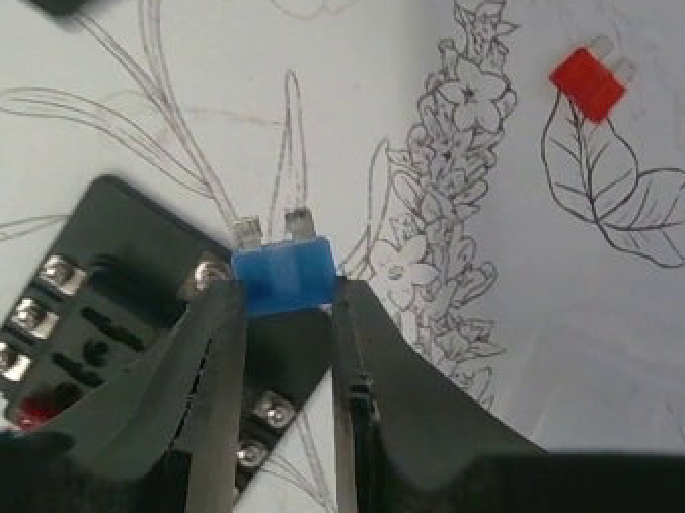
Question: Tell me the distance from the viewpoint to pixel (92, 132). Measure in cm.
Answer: 21.8 cm

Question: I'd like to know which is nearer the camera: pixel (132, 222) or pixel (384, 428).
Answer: pixel (384, 428)

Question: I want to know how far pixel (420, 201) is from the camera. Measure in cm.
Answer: 22.9 cm

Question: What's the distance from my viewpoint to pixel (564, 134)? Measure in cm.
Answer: 22.8 cm

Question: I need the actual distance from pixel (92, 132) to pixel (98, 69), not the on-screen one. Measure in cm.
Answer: 1.8 cm

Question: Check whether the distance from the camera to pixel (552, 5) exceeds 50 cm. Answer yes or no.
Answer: no

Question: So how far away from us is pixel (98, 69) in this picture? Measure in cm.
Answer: 21.4 cm

